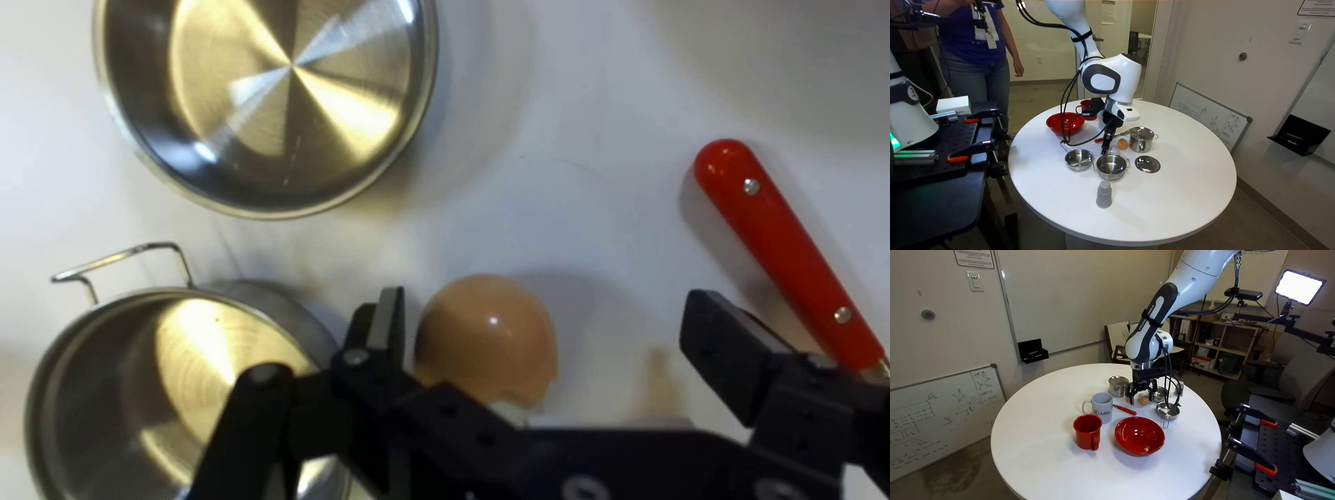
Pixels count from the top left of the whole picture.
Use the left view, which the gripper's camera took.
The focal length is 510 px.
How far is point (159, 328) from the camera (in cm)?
18.3
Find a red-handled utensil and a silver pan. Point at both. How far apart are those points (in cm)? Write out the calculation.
Red-handled utensil: pixel (786, 244), depth ≈ 15.7 cm
Silver pan: pixel (278, 104), depth ≈ 17.0 cm
Gap across the image ≈ 16.7 cm
Depth gap = 17.0 - 15.7 = 1.3 cm
Distance = sqrt(gap across the image^2 + depth gap^2) = sqrt(16.7^2 + 1.3^2) = 16.8 cm
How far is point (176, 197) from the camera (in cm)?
18.6
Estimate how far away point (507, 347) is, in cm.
14.5
